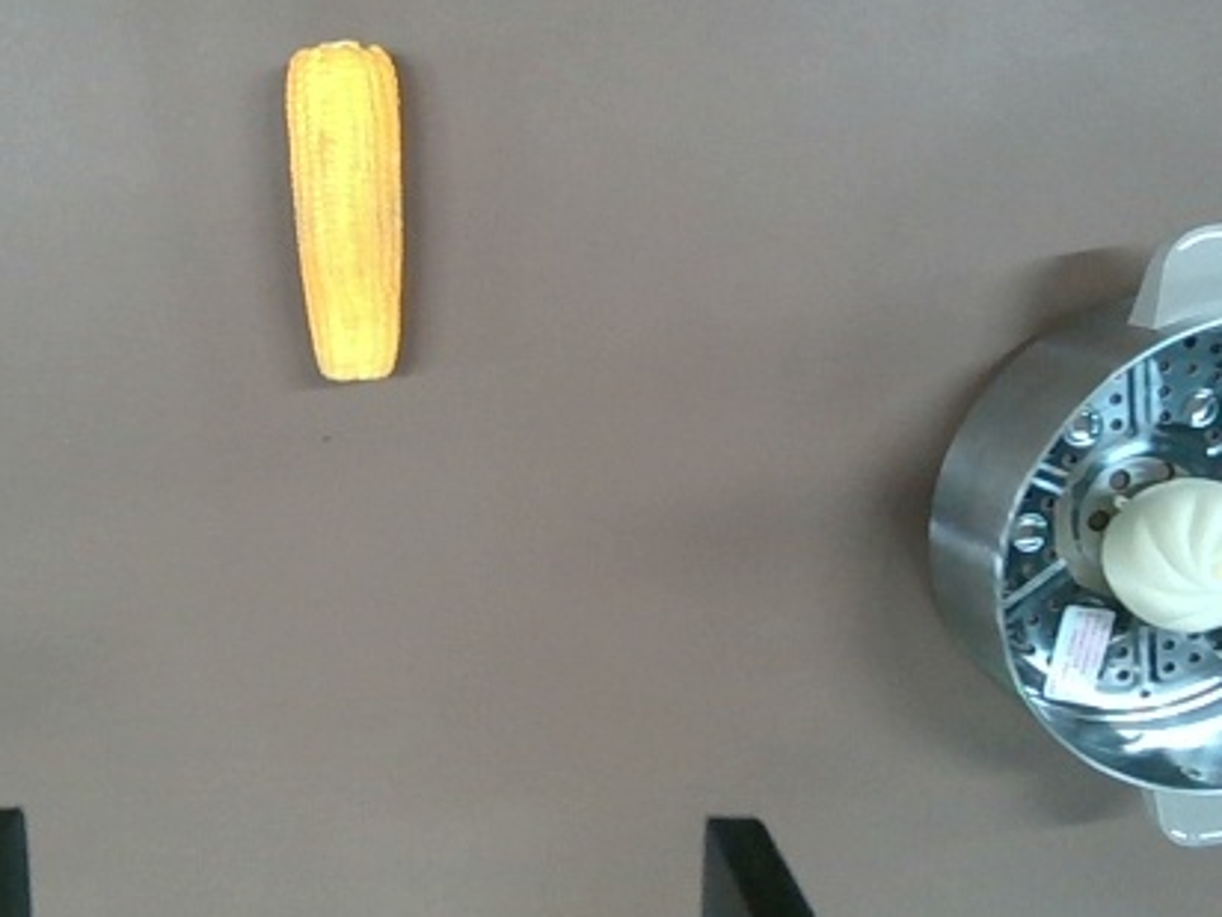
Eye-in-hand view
After a top-bottom mirror of this image, would the corn sit in the left or right half? Left
If this photo were printed mirror-reversed across a two-page spread, which page would the corn be on, right or left? Right
Moving the pot located at [1167, 488] which way, left or right, would make it more off-centre in the picture? Right
